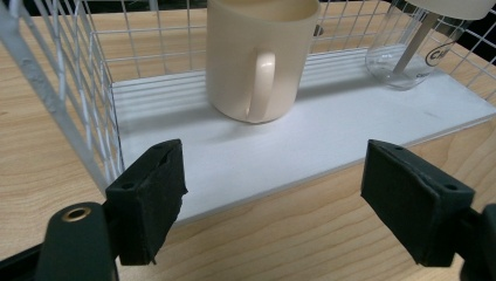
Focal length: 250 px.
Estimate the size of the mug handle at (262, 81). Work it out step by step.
Physical size ≈ 4.9 cm
Edge pixels: (255, 122), (268, 50)
Apparent size = √((268 - 255)² + (122 - 50)²) = 73 px
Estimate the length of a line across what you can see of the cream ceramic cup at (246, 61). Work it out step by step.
Physical size ≈ 7.5 cm
Edge pixels: (207, 61), (304, 61)
Apparent size = 304 - 207 = 97 px
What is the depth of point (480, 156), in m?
0.259
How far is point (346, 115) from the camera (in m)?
0.249
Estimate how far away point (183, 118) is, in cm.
21.9
